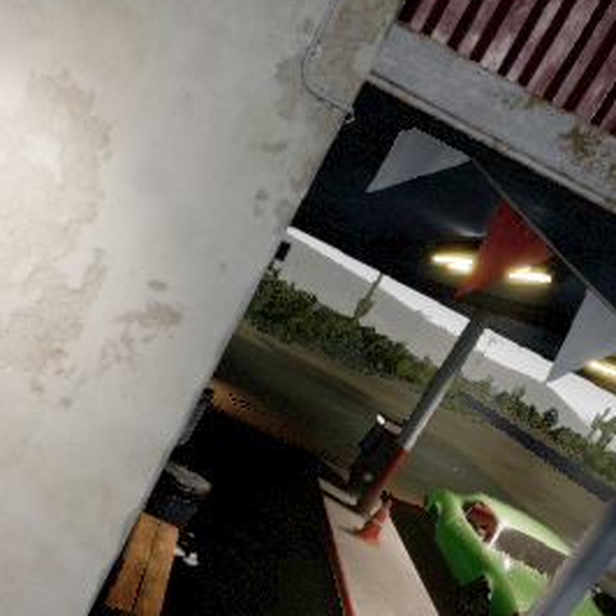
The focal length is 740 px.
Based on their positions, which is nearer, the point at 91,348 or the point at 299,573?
the point at 91,348

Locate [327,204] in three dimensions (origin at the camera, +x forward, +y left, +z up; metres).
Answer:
(11.29, -0.18, 1.39)

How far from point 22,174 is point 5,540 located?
1.40m

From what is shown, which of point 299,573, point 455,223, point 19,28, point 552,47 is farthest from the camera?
point 299,573

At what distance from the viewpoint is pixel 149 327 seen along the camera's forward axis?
2692 mm

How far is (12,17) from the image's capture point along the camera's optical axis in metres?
2.57

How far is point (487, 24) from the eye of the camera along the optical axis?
107 inches

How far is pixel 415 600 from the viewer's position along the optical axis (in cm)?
995

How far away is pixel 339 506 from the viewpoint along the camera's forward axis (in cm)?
1252

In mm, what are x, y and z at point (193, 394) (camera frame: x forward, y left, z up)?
(2728, 435, -327)

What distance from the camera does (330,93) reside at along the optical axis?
8.80ft

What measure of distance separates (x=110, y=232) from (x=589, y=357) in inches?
76.7

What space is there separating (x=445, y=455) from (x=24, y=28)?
87.9 feet

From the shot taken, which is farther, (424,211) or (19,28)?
(424,211)

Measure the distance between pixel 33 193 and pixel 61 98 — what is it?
327 millimetres

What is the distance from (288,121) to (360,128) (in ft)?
2.71

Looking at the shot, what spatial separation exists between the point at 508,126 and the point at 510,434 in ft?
186

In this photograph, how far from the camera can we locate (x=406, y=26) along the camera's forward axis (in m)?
2.69

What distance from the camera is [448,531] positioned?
12688 mm

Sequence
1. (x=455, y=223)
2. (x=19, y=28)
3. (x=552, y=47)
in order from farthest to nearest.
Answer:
(x=455, y=223) → (x=552, y=47) → (x=19, y=28)

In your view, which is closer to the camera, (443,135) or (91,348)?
(91,348)

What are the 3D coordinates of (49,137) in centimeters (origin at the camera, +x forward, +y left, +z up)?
(261, 91, 58)

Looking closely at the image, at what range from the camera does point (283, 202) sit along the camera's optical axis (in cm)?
270
